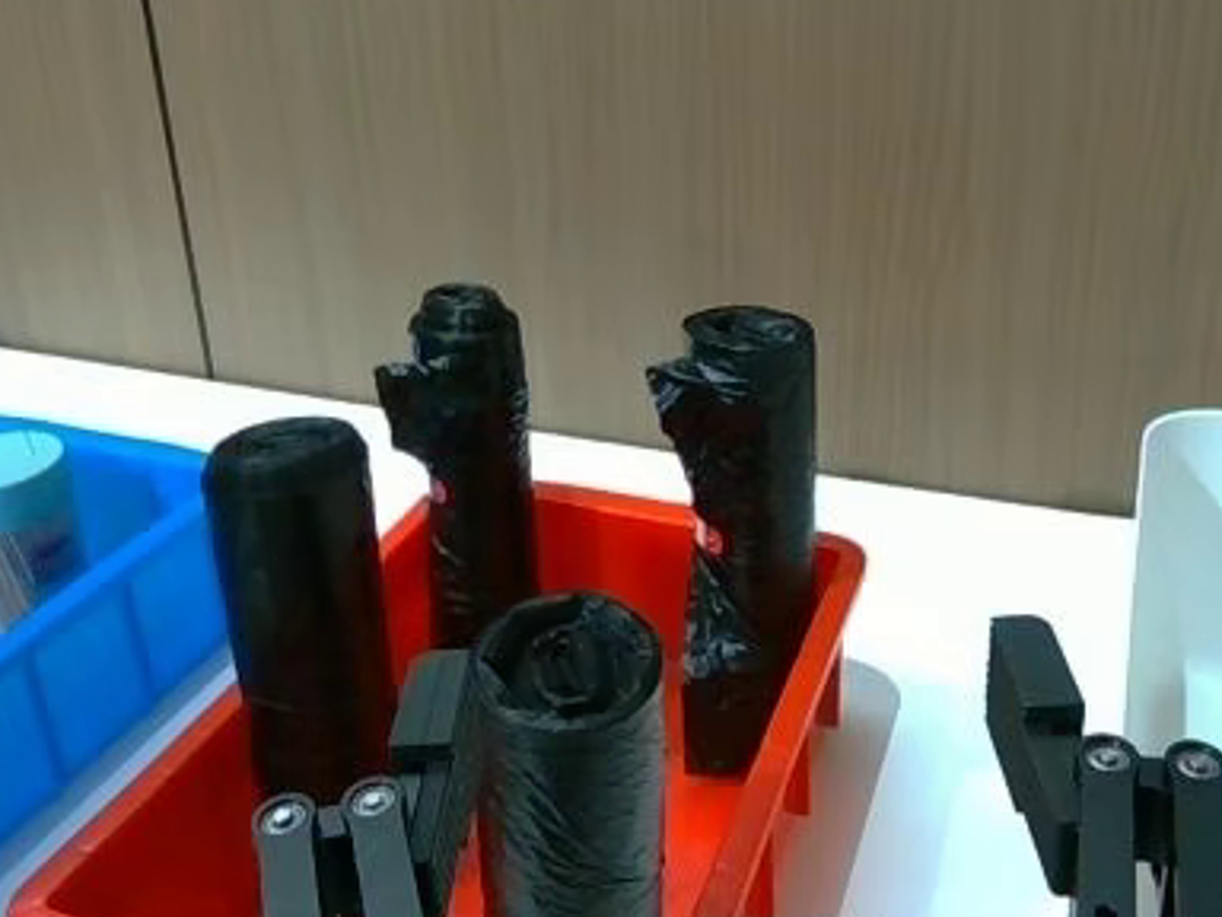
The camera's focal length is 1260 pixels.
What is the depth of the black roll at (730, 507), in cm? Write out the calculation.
Actual span ≈ 16.2 cm
Edges: (730, 307), (730, 772)
Span in pixels = 772 - 307 = 465 px
Depth = focal length * actual span / span in pixels = 1260 * 16.2 / 465 = 43.9 cm
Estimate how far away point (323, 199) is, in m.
0.688
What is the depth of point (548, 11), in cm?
60.8
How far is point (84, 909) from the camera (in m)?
0.330
